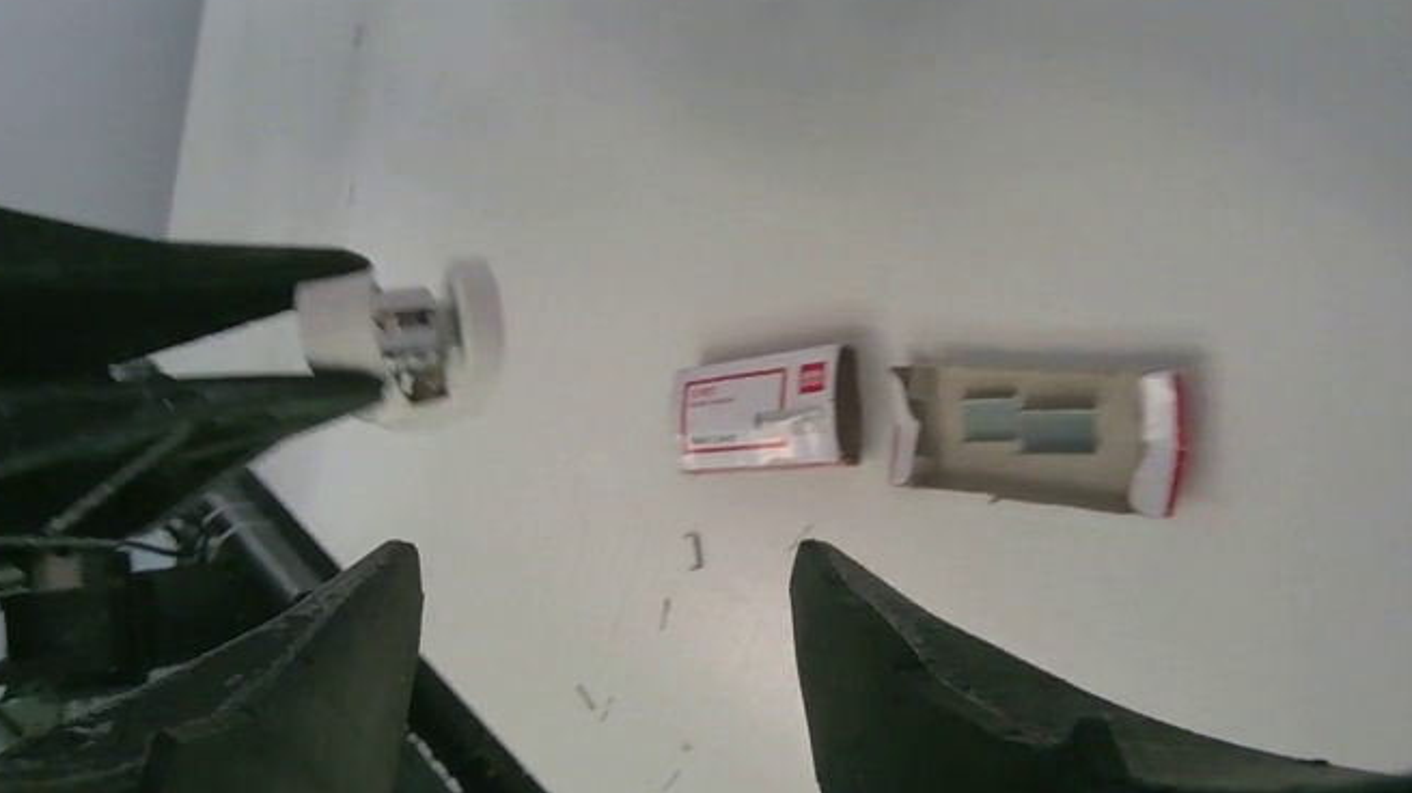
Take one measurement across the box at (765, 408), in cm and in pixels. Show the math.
Physical span ~ 3.8 cm
Edge pixels: (763, 355), (769, 467)
Apparent span = sqrt((769 - 763)**2 + (467 - 355)**2) = 112 px
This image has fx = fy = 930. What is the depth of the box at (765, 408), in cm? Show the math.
Depth = focal length * physical span / apparent span = 930 * 3.8 / 112 = 31.6 cm
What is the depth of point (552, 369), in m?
0.404
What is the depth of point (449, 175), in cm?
45.4
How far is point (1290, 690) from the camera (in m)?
0.221
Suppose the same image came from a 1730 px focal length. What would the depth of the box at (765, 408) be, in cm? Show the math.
Depth = focal length * physical span / apparent span = 1730 * 3.8 / 112 = 58.7 cm
